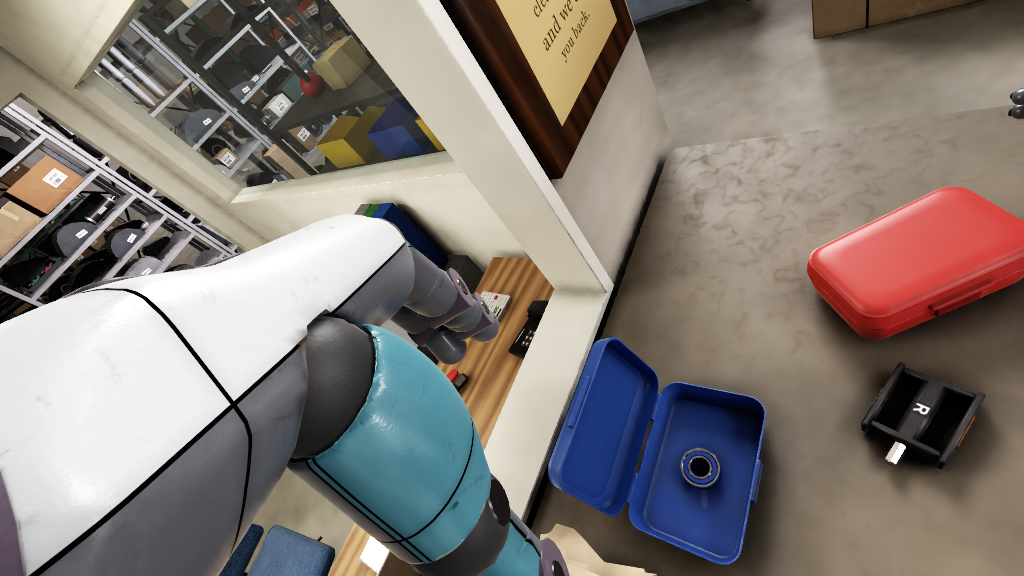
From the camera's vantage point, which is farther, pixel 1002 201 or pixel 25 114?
pixel 25 114

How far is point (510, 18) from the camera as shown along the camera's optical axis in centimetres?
56.6

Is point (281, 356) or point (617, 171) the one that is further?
point (617, 171)

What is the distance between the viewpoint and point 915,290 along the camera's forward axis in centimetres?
54.1

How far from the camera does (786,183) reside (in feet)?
2.651

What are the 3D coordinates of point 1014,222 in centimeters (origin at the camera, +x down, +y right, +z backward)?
(-7.8, 59.6, -52.9)

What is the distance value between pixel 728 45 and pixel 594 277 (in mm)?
2969

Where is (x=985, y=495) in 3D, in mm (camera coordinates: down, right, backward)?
(218, 497, -468)

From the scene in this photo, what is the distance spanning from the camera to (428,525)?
10.3 cm

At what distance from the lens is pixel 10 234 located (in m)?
3.162

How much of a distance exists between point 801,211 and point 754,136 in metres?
1.953

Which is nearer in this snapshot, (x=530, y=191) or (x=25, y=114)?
(x=530, y=191)

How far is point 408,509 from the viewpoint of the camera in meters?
0.099

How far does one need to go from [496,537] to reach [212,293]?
8.8 centimetres

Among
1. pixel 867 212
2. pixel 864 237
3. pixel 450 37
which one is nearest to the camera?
pixel 450 37

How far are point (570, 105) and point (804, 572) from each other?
673 millimetres

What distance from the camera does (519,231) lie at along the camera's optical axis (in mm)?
787

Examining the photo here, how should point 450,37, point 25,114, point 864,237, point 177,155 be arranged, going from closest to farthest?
point 450,37 → point 864,237 → point 177,155 → point 25,114

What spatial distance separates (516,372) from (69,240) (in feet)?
13.218

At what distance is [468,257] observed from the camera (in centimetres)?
187.2

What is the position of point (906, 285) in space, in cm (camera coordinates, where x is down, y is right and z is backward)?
(-0.3, 48.6, -54.9)

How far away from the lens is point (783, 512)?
0.545m

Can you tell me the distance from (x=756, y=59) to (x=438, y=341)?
10.722 feet
